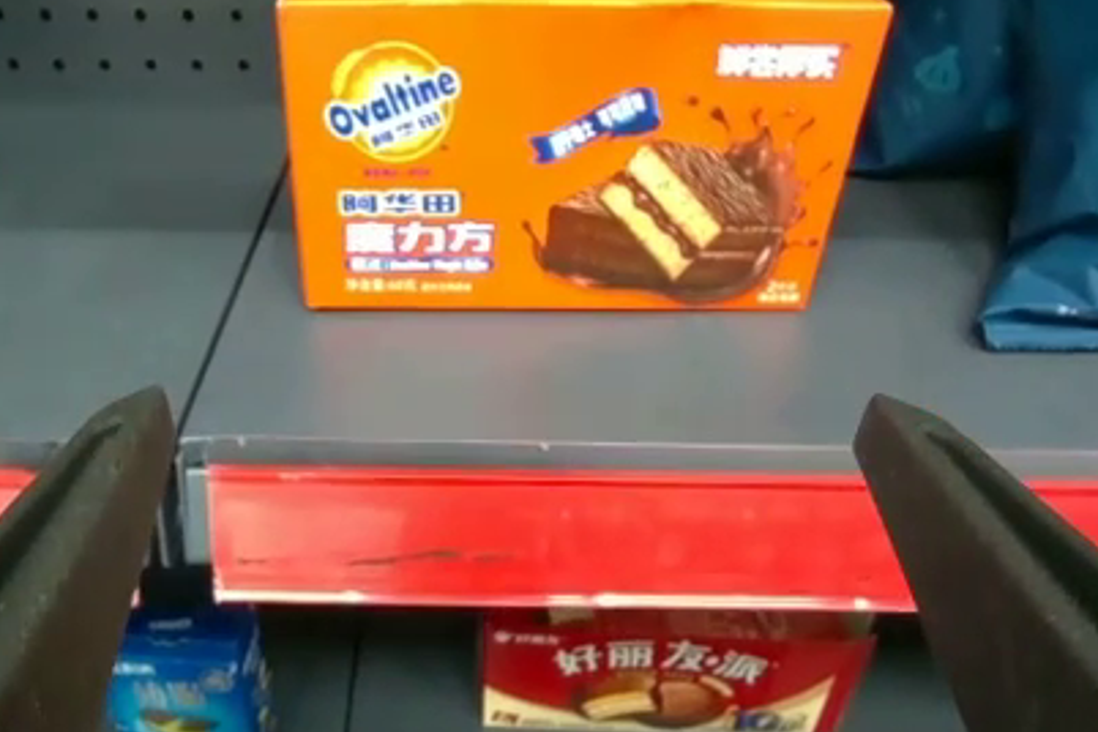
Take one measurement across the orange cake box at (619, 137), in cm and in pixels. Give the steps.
Real span ≈ 17.8 cm
Endpoints: (290, 137), (853, 137)
Span in the image = 853 - 290 = 563 px
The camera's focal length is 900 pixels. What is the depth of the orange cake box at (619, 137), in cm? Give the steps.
Depth = focal length × real span / span in the image = 900 × 17.8 / 563 = 28.5 cm
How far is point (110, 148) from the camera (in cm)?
42.3
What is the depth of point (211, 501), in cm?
25.9
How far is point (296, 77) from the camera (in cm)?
25.9
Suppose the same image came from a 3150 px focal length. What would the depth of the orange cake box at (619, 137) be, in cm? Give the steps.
Depth = focal length × real span / span in the image = 3150 × 17.8 / 563 = 99.6 cm
